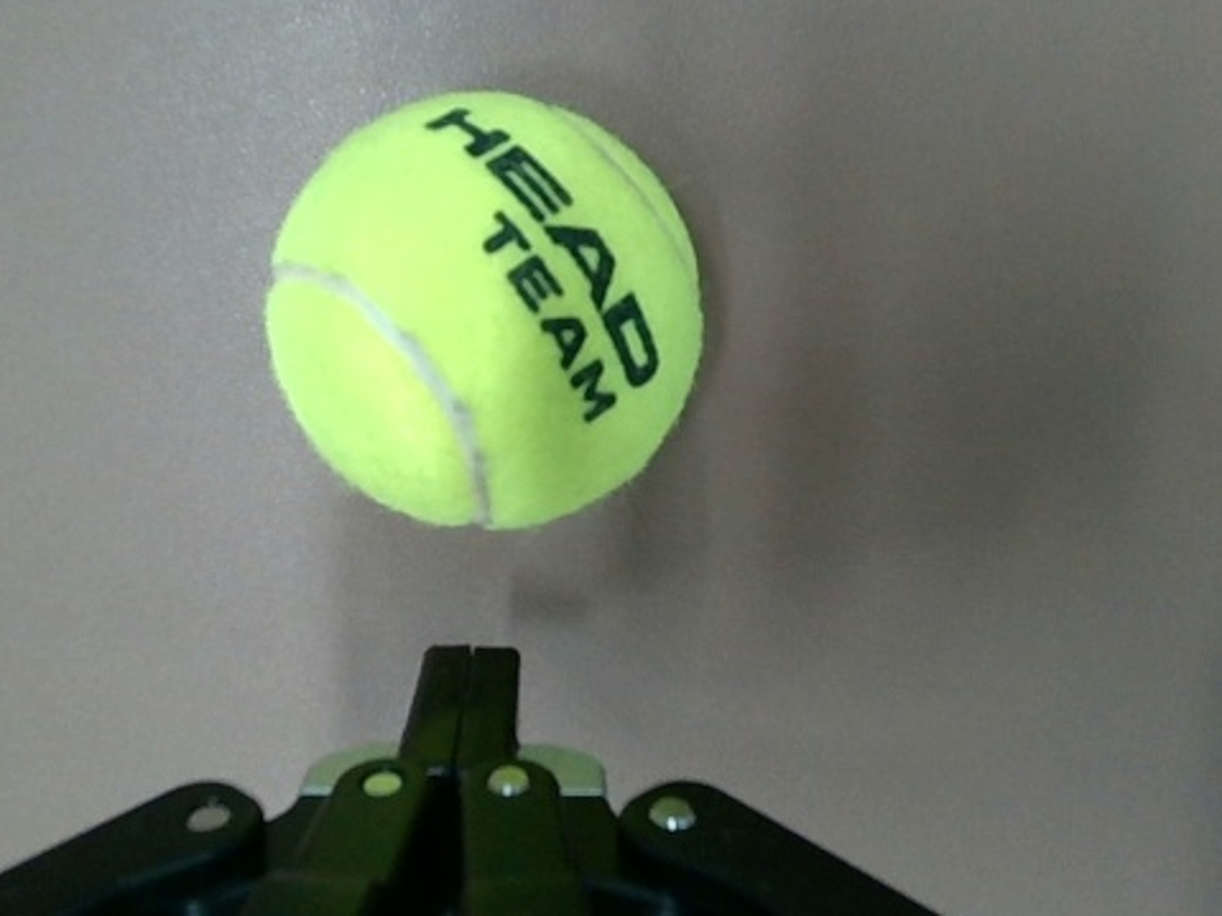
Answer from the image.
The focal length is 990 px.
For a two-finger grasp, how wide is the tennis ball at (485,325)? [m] Roughly 0.057m.
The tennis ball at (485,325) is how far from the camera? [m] Roughly 0.111m from the viewpoint.
